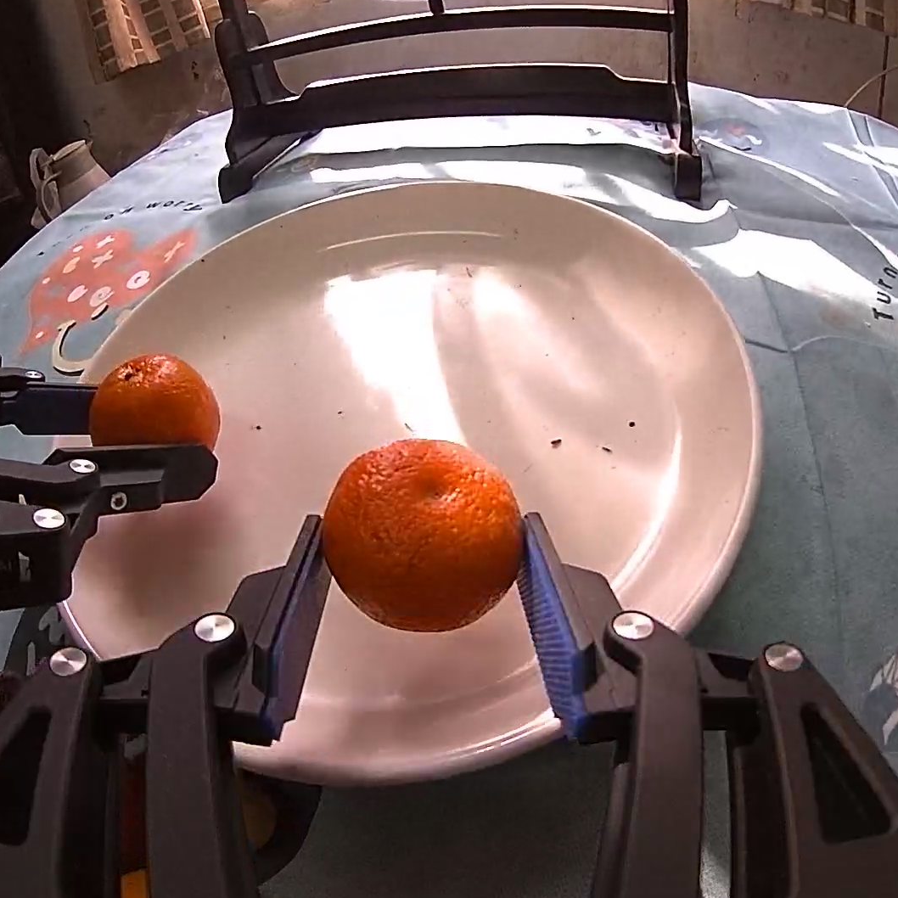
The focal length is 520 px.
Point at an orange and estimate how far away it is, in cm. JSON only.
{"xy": [421, 537], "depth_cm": 9.8}
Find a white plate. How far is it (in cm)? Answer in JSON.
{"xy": [524, 327], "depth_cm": 20.8}
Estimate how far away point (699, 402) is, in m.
0.15
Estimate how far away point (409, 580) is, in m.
0.10
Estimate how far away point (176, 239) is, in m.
0.33
